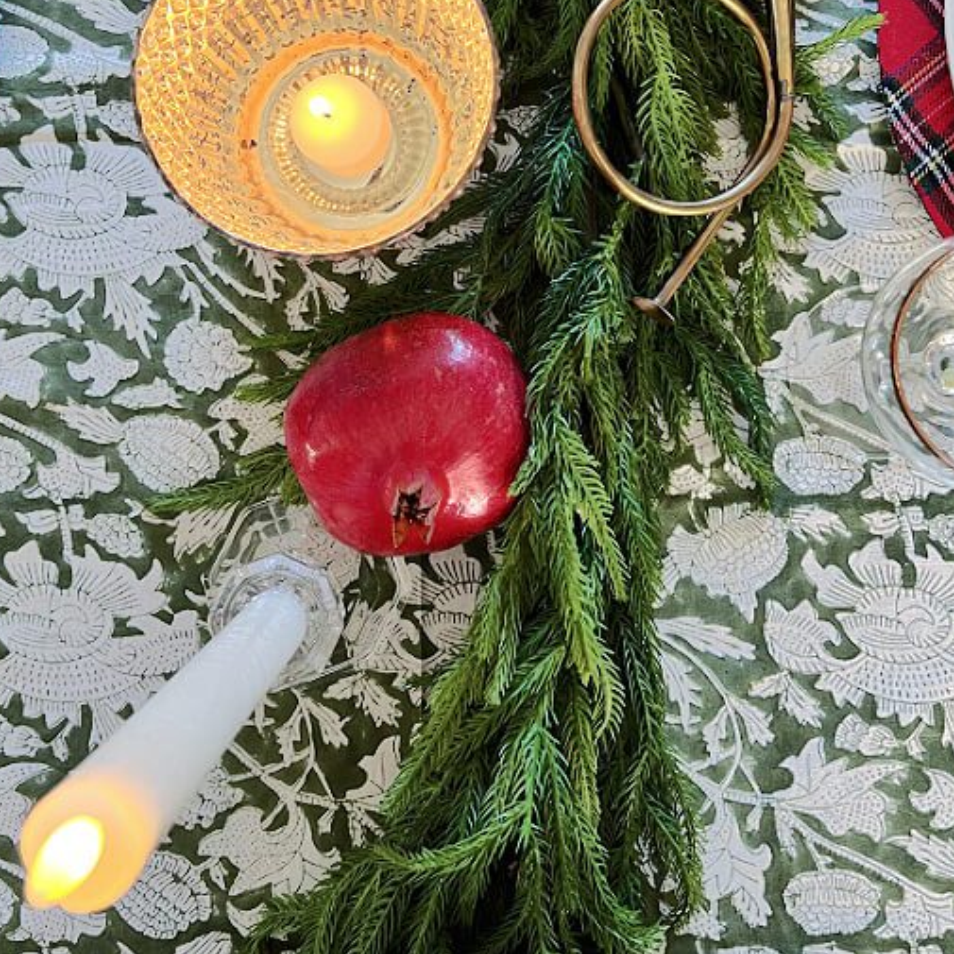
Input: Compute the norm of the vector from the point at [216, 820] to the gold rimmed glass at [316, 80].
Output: 30.6cm
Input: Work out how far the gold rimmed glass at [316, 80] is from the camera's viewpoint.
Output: 71.1cm
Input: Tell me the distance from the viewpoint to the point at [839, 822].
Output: 75.7cm
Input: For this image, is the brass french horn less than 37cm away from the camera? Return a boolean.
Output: false
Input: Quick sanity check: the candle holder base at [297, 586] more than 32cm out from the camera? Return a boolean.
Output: true
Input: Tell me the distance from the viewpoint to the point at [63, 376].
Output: 77.4cm
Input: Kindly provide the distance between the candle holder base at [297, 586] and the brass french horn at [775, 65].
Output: 28.8cm
